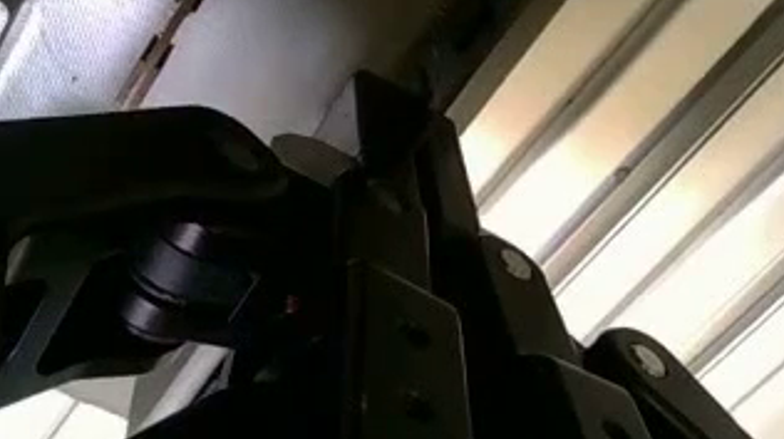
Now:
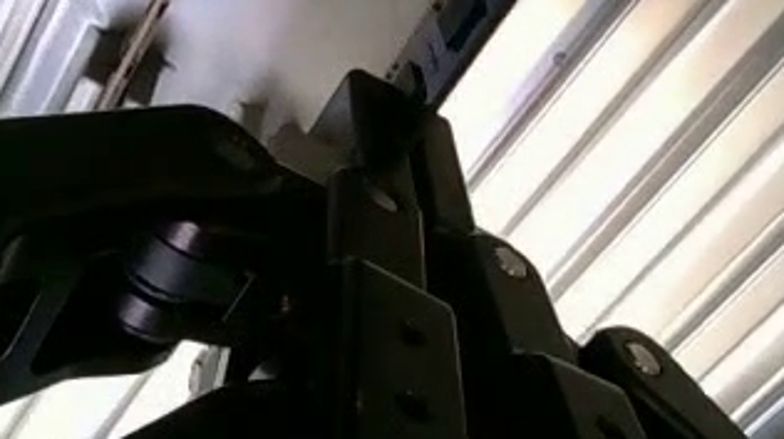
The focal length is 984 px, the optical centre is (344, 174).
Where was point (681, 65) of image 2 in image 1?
[777, 195]
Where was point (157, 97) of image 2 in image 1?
hidden
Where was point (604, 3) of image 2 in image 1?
[688, 120]
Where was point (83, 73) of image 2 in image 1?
hidden
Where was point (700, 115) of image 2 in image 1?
out of view
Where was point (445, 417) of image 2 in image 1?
on the gripper
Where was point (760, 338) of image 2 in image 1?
out of view
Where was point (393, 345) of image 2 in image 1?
on the gripper
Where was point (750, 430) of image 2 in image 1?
out of view
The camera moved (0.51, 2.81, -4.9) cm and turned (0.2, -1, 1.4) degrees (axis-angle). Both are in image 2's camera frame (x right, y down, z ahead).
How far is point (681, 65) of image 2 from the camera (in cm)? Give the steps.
Match in image 1: (777, 195)
Lens distortion: small
Without the rotation = (777, 195) rotated by (-0.2, 1, -1.4) degrees = (798, 188)
Parallax in y = 188 - 65 = 123 px
Pixels from centre = 188 - 174 = 14 px
Depth = (focal length × move down - pixels from centre × move ahead) / parallax = (984 × 2.81 - 14 × (-4.9)) / 123 = (2765.04 - (-68.6)) / 123 = 2833.64 / 123 = 23.0 cm
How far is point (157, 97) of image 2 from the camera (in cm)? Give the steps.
Match in image 1: hidden, so can't triangulate
Depth by eye ≈ 22.1 cm
